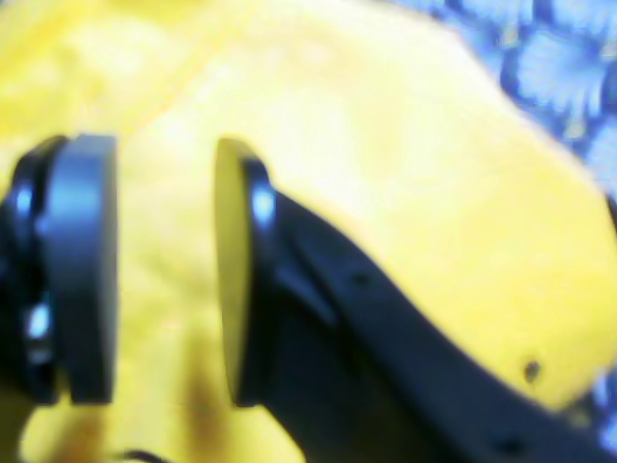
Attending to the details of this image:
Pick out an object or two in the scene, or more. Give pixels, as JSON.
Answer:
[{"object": "T-shirt", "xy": [373, 156]}]

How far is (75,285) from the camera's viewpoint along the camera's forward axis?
3.43 inches

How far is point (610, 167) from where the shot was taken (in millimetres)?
202

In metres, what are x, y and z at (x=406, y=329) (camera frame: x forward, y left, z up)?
(0.076, -0.010, -0.011)

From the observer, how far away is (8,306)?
0.08 m

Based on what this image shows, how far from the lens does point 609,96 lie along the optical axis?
0.21 metres

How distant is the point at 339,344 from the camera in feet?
0.25

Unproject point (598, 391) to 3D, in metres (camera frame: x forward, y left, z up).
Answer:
(0.187, -0.073, -0.041)

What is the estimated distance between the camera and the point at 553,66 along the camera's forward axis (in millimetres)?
214

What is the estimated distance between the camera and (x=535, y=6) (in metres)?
0.22

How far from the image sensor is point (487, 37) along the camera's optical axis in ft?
0.73

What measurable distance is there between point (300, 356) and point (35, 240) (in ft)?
0.13

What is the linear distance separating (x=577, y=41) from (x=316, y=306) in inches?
6.61
